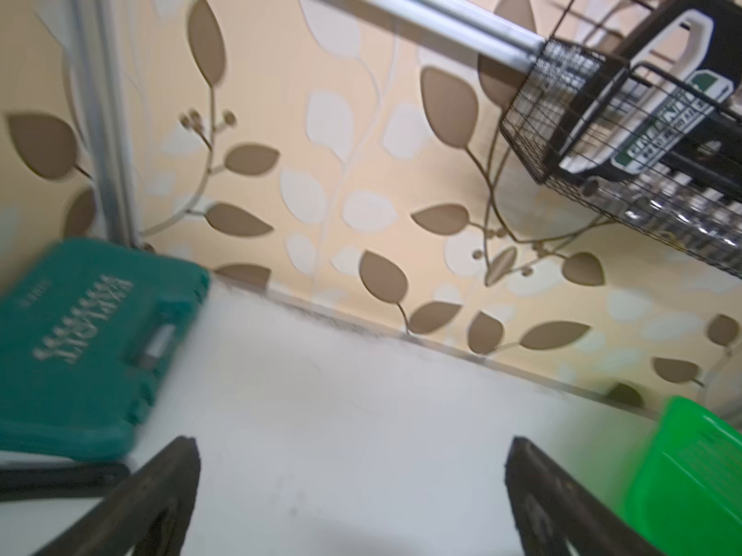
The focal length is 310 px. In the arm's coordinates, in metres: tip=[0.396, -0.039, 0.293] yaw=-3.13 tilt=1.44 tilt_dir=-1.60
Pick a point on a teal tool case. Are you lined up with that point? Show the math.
Teal tool case: at (54, 336)
Going straight down, the gripper lands: below the picture
Error right in the picture ≈ -0.258 m
Error up in the picture ≈ 0.181 m
Picture right, in the arm's axes = (cos(yaw), sin(yaw)) = (cos(-3.13), sin(-3.13)) = (-1.000, -0.012)
Picture up, in the arm's axes = (-sin(yaw), cos(yaw)) = (0.012, -1.000)
Move = error right × picture right + error up × picture up = -0.258 × (-1.000, -0.012) + 0.181 × (0.012, -1.000) = (0.260, -0.178) m
New position = tip + move = (0.396, -0.039) + (0.260, -0.178) = (0.656, -0.217) m
Length of the move = √(0.260² + (-0.178)²) = 0.315 m
Lined up (within 0.02 m)? 0.315 ≥ 0.02, so no
